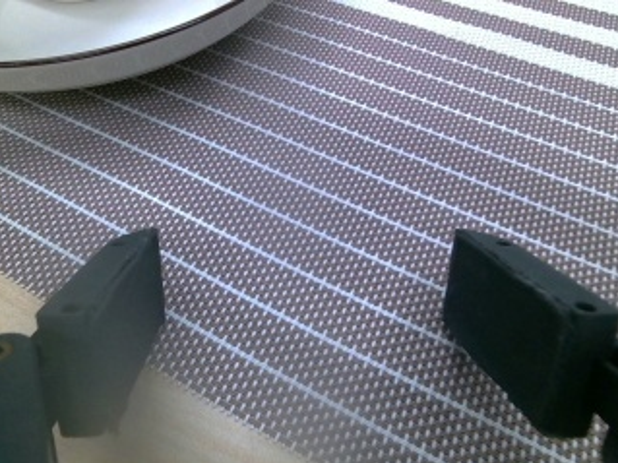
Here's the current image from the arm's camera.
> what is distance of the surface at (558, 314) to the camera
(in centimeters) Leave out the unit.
6.6
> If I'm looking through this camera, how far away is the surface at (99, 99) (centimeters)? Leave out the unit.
13.7
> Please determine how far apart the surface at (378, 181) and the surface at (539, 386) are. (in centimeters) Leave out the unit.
7.2
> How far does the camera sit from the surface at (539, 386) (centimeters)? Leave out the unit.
7.0
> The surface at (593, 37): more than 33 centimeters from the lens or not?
no
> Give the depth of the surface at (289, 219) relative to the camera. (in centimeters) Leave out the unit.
11.9
